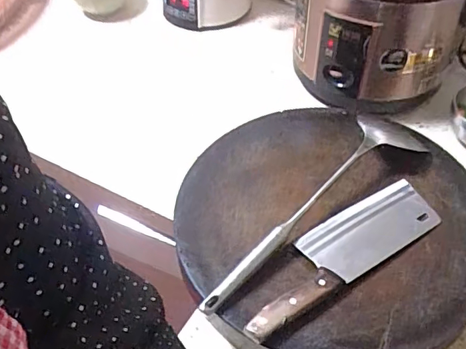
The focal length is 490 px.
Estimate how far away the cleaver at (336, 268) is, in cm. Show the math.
Edge pixels: (244, 332), (432, 208)
True size ≈ 25.7 cm
Size in the image = √((432 - 244)² + (332 - 208)²) = 225 px
Depth = focal length × true size / size in the image = 490 × 25.7 / 225 = 56.0 cm
